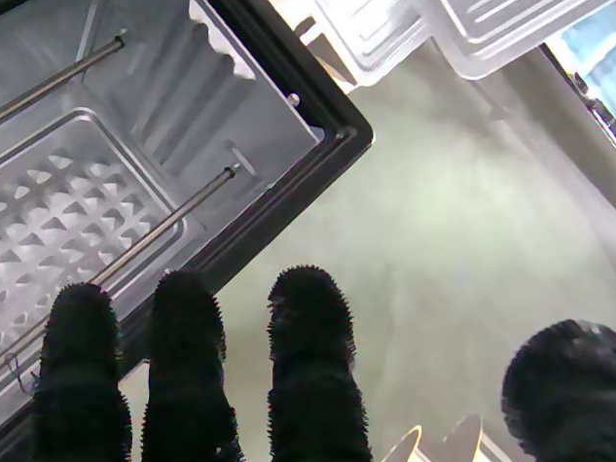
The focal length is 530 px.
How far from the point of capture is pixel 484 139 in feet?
3.803

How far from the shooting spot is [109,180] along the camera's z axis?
0.408m

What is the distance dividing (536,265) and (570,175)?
30.7 centimetres

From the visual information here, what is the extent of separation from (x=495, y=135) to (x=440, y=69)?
0.176 metres

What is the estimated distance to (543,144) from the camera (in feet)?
4.298

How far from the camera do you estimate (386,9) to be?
0.417 meters

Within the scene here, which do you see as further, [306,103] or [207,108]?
[207,108]

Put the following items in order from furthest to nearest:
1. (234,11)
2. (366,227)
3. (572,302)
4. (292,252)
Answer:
1. (572,302)
2. (366,227)
3. (292,252)
4. (234,11)

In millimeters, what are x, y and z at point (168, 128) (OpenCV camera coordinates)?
(-100, -74, 377)

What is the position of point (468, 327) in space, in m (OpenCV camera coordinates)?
(0.256, 0.162, 0.952)

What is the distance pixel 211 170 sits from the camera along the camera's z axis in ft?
1.230

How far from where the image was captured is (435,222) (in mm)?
999

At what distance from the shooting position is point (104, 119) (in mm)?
415

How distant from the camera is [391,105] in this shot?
101.4 cm

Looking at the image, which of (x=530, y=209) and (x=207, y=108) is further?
(x=530, y=209)

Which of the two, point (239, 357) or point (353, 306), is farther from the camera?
point (353, 306)

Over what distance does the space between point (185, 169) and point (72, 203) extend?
3.66 inches

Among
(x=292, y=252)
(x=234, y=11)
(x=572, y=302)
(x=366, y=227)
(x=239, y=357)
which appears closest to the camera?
(x=234, y=11)

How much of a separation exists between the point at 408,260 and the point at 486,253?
0.618 ft

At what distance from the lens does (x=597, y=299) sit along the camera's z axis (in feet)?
3.940

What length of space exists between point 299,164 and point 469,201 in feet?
2.743

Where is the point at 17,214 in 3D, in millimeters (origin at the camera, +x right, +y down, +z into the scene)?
(-216, -14, 364)

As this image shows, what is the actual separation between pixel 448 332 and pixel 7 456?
827 millimetres
